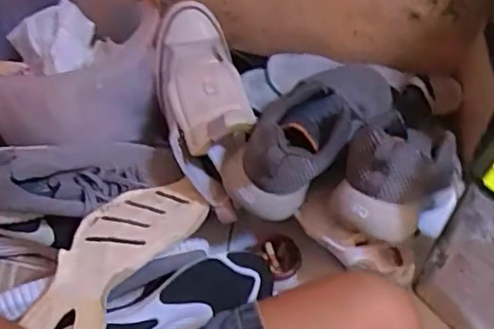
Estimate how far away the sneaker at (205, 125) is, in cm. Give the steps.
Opposite edges: (165, 11), (234, 220)
Real size across the line of sight ~ 26.5 cm
Size in the image = sqrt((234 - 165)**2 + (220 - 11)**2) = 220 px
Focal length ~ 600 px
Distance from the camera = focal length * real size / size in the image = 600 * 26.5 / 220 = 72.3 cm
